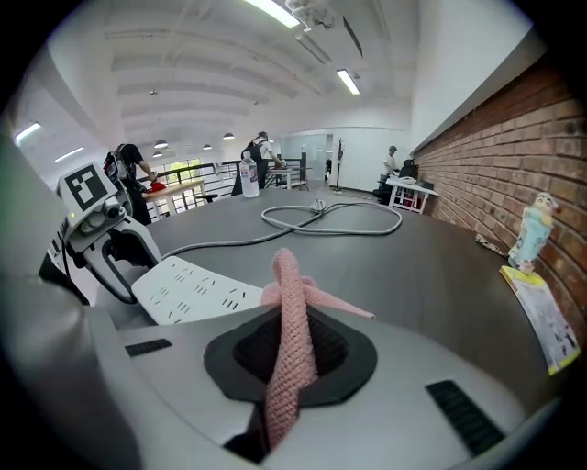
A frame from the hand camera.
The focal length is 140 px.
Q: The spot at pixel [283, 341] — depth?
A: Looks like 6.8 cm.
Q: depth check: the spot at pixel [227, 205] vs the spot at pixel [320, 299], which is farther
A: The spot at pixel [227, 205] is farther.
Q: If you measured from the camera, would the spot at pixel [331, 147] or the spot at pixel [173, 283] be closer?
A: That would be the spot at pixel [173, 283].
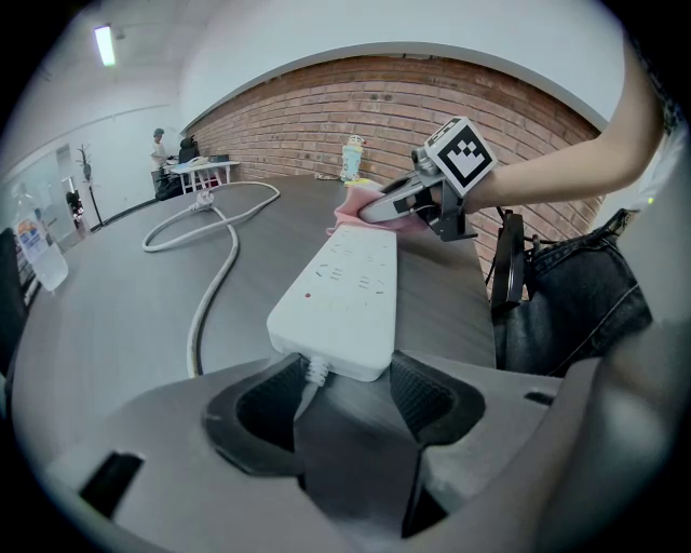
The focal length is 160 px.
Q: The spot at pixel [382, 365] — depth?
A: Looks like 8.9 cm.
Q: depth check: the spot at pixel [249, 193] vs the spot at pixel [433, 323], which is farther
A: The spot at pixel [249, 193] is farther.
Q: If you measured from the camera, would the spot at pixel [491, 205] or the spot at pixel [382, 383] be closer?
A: That would be the spot at pixel [382, 383].
